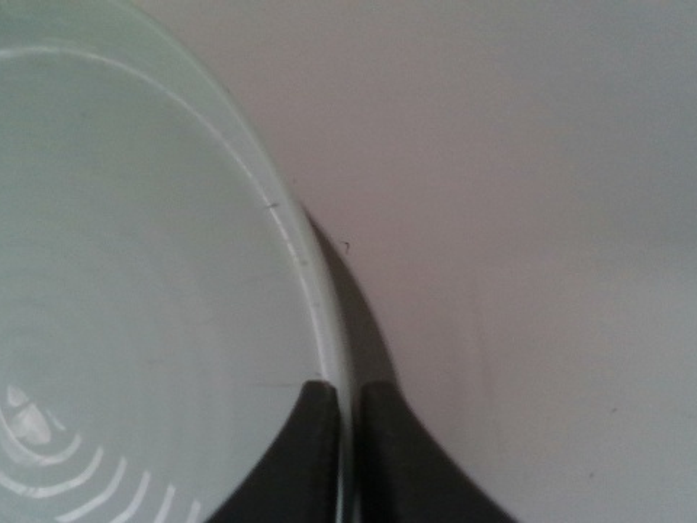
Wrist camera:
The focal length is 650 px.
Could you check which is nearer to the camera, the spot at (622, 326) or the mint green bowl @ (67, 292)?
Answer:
the spot at (622, 326)
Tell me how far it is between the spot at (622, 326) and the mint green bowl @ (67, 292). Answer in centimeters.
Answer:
14.6 centimeters
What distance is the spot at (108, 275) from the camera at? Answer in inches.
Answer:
7.2 inches
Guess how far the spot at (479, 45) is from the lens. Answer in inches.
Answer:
6.3 inches
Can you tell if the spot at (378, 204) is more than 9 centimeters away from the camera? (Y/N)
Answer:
Y
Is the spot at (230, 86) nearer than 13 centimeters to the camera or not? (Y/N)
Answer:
N
